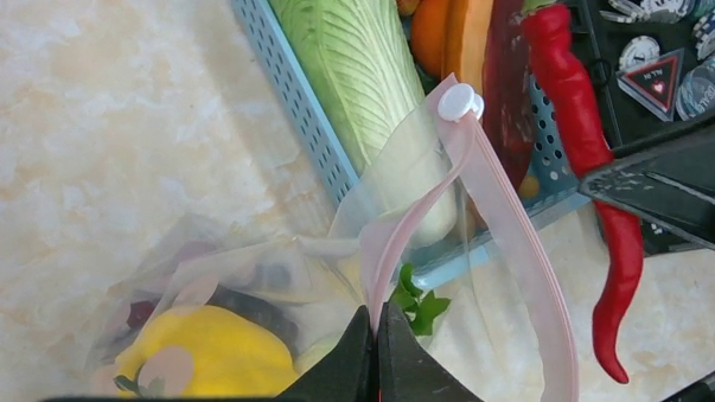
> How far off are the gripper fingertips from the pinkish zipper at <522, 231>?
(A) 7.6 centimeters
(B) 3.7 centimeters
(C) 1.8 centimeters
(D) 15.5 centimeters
A
